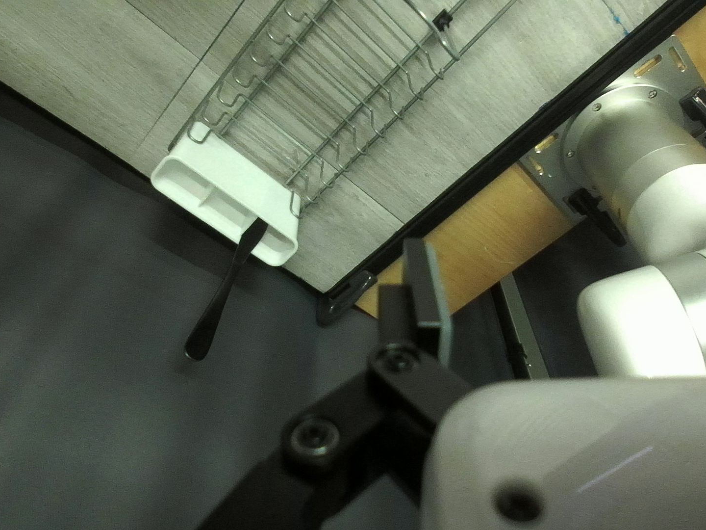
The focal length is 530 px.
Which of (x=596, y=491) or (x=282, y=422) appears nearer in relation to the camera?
(x=596, y=491)

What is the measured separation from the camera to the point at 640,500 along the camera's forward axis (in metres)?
0.06

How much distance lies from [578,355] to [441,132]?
43.3 centimetres

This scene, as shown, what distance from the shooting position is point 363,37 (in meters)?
0.52

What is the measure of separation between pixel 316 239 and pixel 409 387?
0.58 meters

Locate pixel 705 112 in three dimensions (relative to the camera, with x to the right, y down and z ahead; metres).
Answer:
(0.346, -0.150, 0.509)

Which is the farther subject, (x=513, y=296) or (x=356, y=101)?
(x=513, y=296)

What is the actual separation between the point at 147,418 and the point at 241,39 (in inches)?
14.68

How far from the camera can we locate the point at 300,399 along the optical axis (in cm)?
60.3

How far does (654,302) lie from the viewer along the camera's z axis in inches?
13.81

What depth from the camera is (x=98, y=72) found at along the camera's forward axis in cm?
55.1

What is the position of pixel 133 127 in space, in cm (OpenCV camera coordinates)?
(-24.2, -15.1, 58.9)

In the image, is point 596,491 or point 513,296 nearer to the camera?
point 596,491

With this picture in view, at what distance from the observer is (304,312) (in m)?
0.71

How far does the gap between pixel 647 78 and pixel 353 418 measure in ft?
1.85

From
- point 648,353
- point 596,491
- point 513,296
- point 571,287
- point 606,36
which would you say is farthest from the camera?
point 513,296

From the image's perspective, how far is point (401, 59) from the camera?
531 mm

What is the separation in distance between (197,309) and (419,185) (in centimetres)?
29.2

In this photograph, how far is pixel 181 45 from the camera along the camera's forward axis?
1.749 feet

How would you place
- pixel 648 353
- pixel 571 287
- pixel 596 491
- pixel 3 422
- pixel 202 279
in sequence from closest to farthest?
pixel 596 491 < pixel 648 353 < pixel 3 422 < pixel 202 279 < pixel 571 287

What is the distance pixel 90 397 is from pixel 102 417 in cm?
2.2

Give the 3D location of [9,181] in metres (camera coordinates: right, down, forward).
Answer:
(-0.365, -0.089, 0.572)

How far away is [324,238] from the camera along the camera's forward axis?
26.56 inches
